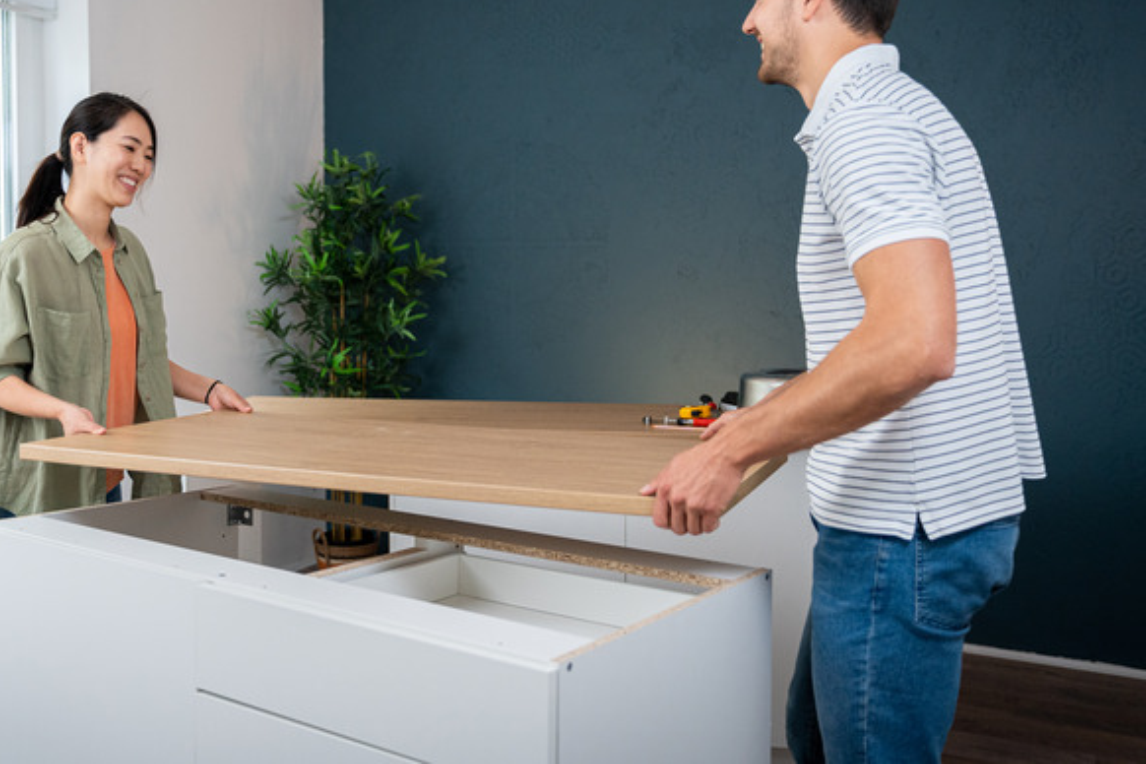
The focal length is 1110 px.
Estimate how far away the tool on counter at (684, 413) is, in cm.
250.9
